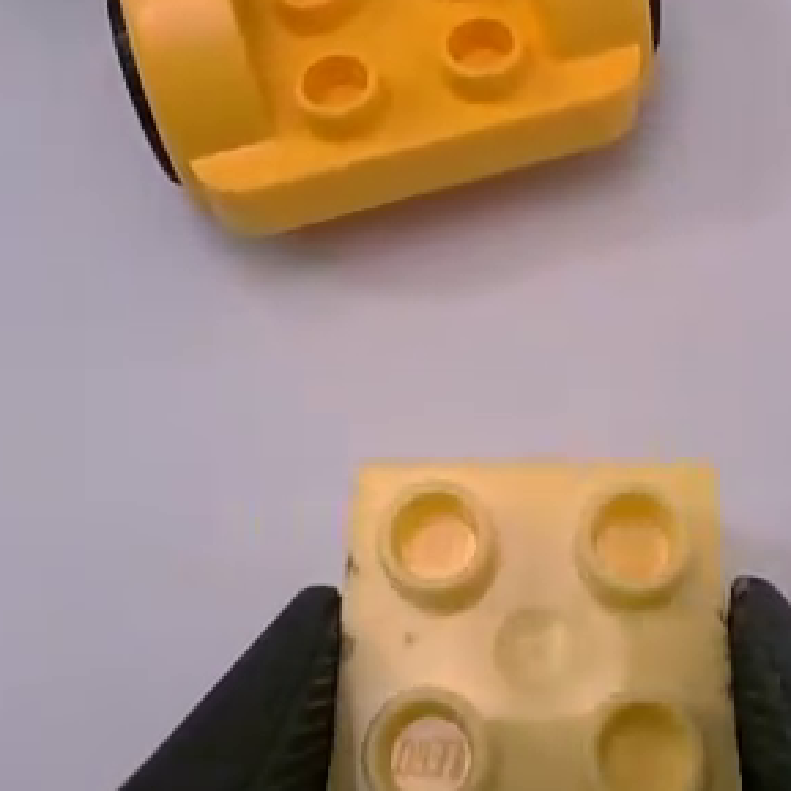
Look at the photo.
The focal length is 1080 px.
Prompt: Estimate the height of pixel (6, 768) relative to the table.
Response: 0 inches

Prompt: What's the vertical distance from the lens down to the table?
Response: 4 inches

